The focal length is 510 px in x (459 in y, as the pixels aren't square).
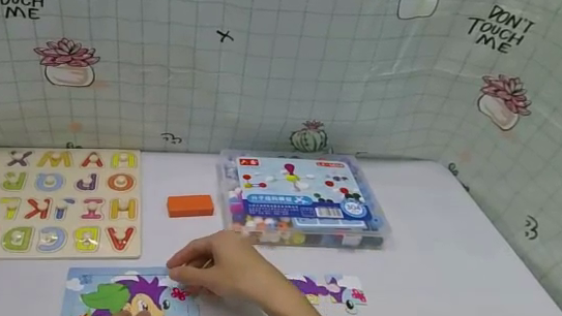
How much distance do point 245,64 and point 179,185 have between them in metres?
0.22

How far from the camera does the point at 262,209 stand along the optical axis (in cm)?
67.6

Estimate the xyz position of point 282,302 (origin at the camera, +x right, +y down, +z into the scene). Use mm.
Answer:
(-1, 145, 492)

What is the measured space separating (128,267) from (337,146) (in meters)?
0.39

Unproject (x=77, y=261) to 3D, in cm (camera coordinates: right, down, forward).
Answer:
(-23.7, 13.8, 58.2)

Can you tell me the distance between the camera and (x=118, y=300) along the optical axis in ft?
1.84

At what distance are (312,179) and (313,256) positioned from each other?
0.12m

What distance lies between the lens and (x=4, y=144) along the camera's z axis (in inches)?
27.42

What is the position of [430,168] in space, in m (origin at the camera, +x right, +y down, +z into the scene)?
(0.236, 0.016, 0.897)

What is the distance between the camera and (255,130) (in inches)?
29.95

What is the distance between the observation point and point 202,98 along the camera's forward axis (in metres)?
0.70

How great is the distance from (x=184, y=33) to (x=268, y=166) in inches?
9.96

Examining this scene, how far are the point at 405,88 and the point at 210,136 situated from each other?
0.959 ft

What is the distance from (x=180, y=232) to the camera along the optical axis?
2.141 feet

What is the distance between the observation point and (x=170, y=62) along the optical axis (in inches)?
25.42

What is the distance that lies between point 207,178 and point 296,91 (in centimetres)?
19.3

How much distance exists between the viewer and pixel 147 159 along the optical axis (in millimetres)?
760

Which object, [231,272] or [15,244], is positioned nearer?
[231,272]

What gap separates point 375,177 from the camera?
0.85 meters
